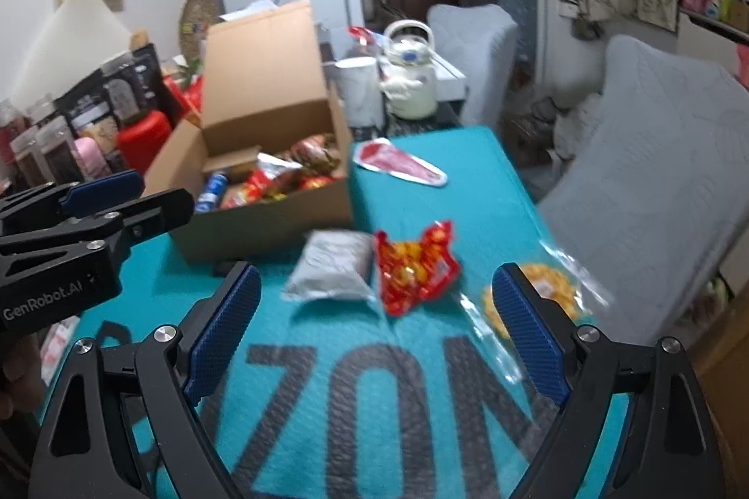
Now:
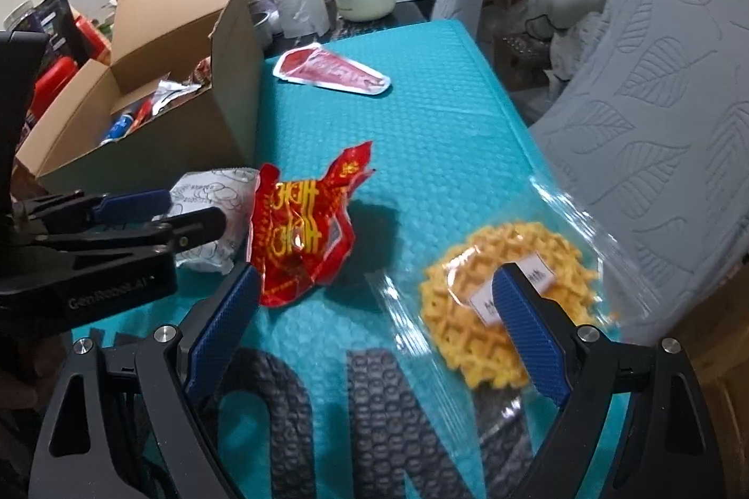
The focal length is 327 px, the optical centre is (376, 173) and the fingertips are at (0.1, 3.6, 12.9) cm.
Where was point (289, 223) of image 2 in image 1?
[406, 266]
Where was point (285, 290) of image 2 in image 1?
[402, 304]
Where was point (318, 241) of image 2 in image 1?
[426, 276]
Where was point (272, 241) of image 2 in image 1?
[395, 277]
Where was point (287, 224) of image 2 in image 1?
[405, 267]
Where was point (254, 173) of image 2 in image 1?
[369, 236]
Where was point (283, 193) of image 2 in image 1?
[399, 249]
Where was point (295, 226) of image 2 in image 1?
[411, 268]
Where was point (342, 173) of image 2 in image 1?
[434, 238]
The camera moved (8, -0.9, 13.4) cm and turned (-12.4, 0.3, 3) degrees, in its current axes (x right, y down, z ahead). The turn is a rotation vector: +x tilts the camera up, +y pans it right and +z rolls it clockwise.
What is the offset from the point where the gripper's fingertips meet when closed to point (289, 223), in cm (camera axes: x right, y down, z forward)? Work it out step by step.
Same point in image 1: (406, 266)
Lens distortion: small
Without the rotation = (406, 266) rotated by (12.4, -0.3, -3) degrees = (406, 191)
Parallax in x = 406 - 289 = 117 px
Pixels from centre = 406 - 376 = 30 px
Depth = (focal length * move right - pixels from centre * move ahead) / parallax = (327 * 8 - 30 * 13.4) / 117 = (2616 - 402) / 117 = 2214 / 117 = 18.9 cm
Right of the camera ≈ -5.3 cm
Down from the camera ≈ 3.0 cm
Offset = (right, down, depth) - fingertips = (-5.3, 3.0, 18.9) - (0.1, 3.6, 12.9) = (-5.4, -0.6, 6.0) cm
Between the fingers? no
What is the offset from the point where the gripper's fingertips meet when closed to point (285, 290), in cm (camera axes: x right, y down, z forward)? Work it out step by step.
Same point in image 1: (402, 304)
Lens distortion: too large to triangulate
Depth ≈ 17.4 cm
Right of the camera ≈ -5.2 cm
Down from the camera ≈ 6.7 cm
Offset = (right, down, depth) - fingertips = (-5.2, 6.7, 17.4) - (0.1, 3.6, 12.9) = (-5.3, 3.1, 4.5) cm
Between the fingers? no
